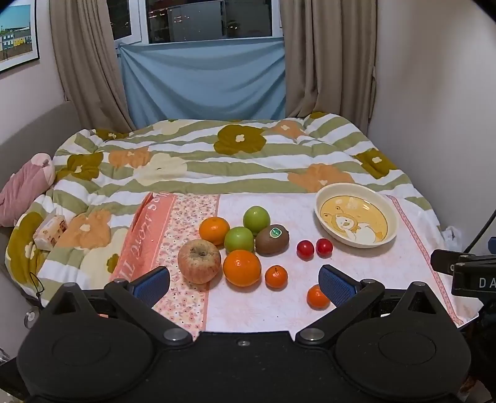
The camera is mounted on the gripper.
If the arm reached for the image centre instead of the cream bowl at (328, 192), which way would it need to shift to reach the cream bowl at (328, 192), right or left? Right.
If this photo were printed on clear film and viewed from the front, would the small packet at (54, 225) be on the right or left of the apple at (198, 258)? Left.
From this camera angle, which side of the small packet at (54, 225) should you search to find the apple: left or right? Right.
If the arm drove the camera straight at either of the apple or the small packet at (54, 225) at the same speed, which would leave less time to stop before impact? The apple.
